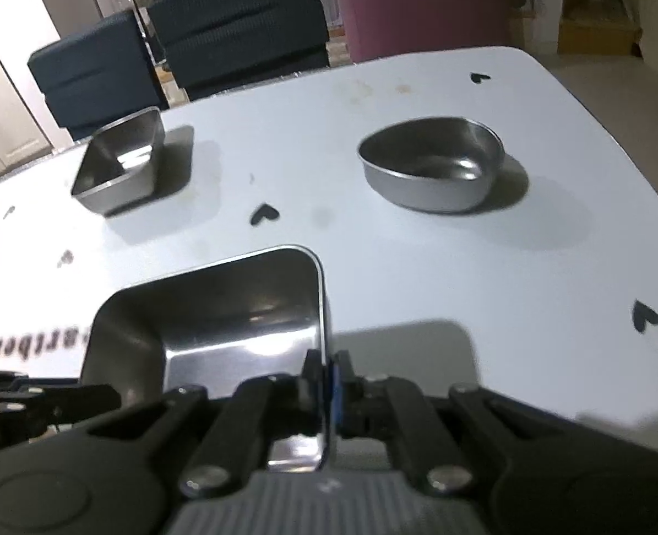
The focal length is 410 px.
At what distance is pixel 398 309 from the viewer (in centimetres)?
27.8

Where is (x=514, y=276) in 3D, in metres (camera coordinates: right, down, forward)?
(0.133, 0.006, 0.274)

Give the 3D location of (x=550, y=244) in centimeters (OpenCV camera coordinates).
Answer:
(16.9, -1.8, 28.3)

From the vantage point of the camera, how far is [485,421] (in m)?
0.073

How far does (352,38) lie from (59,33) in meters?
1.451

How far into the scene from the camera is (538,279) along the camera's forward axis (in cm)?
26.9

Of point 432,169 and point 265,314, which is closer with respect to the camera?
point 265,314

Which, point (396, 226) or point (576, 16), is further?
point (576, 16)

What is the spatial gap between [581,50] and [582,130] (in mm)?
2138

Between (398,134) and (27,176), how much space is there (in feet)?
1.866

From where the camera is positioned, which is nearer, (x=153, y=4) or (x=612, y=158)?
(x=612, y=158)

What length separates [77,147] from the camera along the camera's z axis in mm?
522

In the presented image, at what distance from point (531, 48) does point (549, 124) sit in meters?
1.943

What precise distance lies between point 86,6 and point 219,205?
225.1 cm

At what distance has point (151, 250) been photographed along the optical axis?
0.355 meters

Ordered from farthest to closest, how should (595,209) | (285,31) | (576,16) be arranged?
(576,16) → (285,31) → (595,209)

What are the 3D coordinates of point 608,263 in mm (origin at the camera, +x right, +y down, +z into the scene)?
(213, -4, 263)

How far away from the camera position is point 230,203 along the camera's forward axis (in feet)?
1.218

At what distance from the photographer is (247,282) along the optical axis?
0.607 ft

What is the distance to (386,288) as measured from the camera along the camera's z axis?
0.289 metres

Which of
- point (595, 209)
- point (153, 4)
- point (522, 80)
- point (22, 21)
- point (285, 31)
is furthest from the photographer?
point (22, 21)

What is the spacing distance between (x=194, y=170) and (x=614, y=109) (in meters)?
1.907

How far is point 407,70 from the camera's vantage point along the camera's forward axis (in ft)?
1.514
